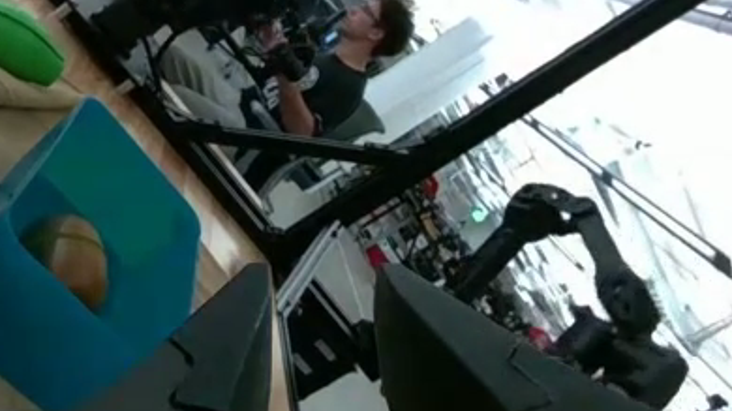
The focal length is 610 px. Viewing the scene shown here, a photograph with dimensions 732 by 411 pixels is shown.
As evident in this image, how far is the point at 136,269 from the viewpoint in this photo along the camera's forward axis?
0.43 metres

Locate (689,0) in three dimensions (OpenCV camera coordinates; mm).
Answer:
(357, -229, 727)

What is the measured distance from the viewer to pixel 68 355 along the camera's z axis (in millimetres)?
273

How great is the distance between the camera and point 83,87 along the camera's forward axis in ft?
1.90

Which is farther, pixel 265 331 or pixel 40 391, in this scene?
pixel 40 391

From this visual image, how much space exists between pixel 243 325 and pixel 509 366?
0.03 meters

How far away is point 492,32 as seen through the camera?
167.53 inches

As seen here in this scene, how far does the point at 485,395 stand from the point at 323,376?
90.0 cm

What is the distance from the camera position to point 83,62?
0.62 meters

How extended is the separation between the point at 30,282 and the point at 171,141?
515 millimetres

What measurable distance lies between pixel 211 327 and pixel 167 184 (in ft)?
1.23

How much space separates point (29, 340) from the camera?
0.875 ft

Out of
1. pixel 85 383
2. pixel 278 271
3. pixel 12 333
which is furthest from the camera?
pixel 278 271

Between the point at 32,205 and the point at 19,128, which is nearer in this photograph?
the point at 32,205

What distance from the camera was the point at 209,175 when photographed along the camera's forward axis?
2.536ft

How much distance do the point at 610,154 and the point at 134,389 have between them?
4.64 meters

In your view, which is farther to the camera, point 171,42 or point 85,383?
point 171,42

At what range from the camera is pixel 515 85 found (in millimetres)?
773

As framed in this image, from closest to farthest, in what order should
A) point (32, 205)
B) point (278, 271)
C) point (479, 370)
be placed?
point (479, 370)
point (32, 205)
point (278, 271)

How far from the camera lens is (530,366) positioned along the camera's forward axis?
0.07 m

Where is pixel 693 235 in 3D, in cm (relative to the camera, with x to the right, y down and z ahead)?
(197.5, 18.0, 402.5)

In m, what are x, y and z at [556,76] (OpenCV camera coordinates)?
(0.224, -0.155, 0.760)
